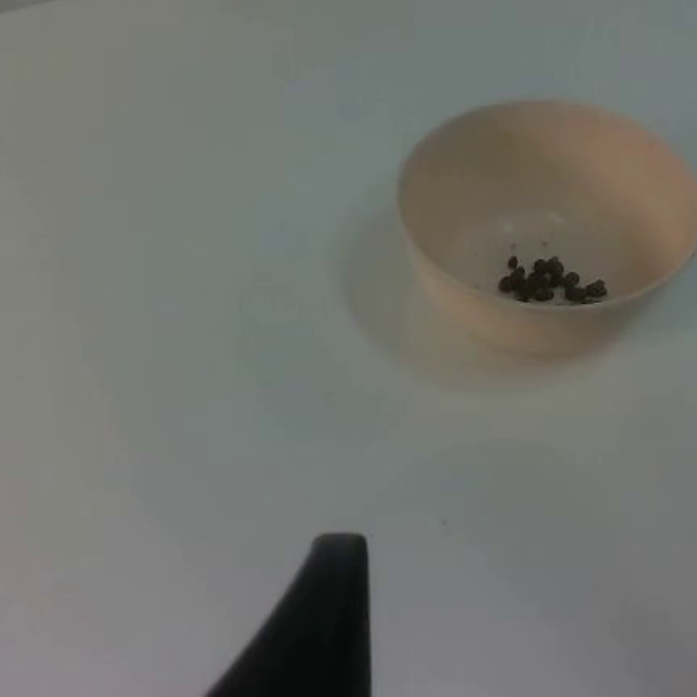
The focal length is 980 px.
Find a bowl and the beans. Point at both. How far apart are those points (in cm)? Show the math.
Bowl: pixel (551, 224), depth: about 54.4 cm
Beans: pixel (552, 280), depth: about 52.2 cm
Gap in the image plane: about 3.2 cm
Depth gap = 54.4 - 52.2 = 2.2 cm
Distance = sqrt(gap in the image plane^2 + depth gap^2) = sqrt(3.2^2 + 2.2^2) = 3.9 cm
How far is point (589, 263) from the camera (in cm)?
52.8
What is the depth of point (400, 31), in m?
0.68
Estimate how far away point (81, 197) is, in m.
0.58
